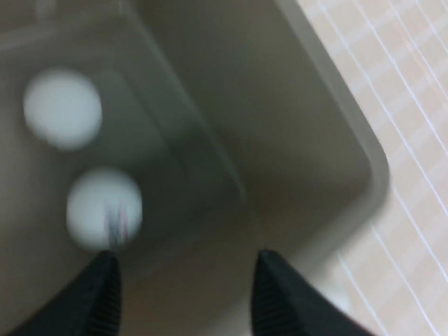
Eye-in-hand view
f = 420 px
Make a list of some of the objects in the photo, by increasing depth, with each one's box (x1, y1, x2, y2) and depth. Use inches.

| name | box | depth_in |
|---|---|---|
| white ball | [24, 68, 102, 151] | 9.0 |
| white ball | [67, 168, 142, 250] | 9.7 |

